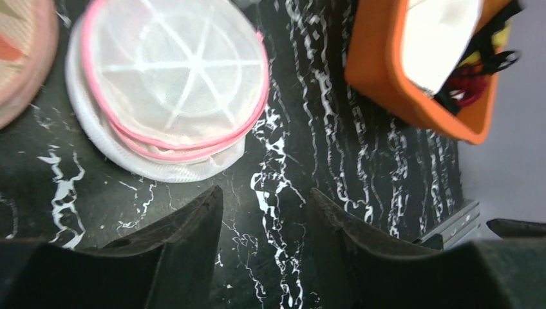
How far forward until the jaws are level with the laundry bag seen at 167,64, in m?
~0.115 metres

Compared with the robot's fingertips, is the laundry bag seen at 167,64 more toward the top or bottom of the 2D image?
top

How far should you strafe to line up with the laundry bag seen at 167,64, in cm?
left 7.7 centimetres

